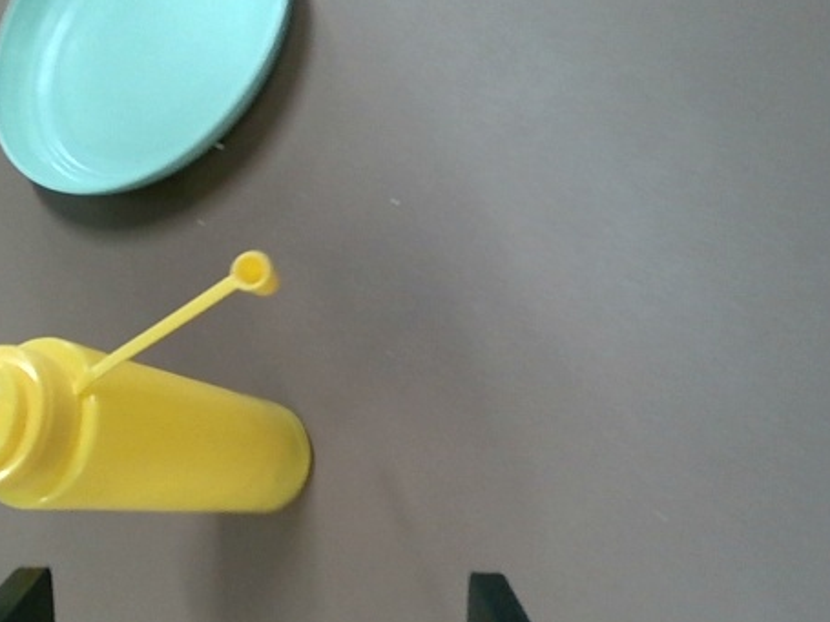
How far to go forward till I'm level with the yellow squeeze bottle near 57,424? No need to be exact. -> about 2 centimetres
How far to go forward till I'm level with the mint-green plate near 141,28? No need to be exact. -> about 26 centimetres
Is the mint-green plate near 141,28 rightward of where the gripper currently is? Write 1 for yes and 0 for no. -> 0
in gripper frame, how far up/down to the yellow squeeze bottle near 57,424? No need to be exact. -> 3 centimetres up
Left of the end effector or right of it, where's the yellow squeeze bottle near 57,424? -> left
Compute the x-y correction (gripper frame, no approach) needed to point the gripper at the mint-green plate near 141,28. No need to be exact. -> 9 centimetres left / 20 centimetres up
